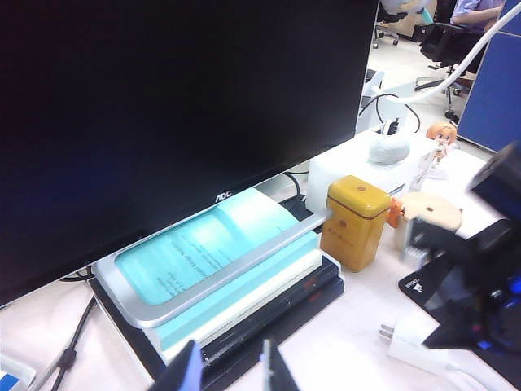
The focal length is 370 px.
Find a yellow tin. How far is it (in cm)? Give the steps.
Pixel: (355, 221)
Endpoints: (328, 216), (381, 232)
Span in the image = √((381 − 328)² + (232 − 216)²) = 55 px
Real span ≈ 8.2 cm
Depth = focal length × real span ÷ span in the image = 370 × 8.2 ÷ 55 = 55.2 cm
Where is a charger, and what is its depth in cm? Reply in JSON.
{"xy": [416, 343], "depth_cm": 49.6}
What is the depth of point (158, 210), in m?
0.382
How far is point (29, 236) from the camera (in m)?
0.305
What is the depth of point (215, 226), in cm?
52.4
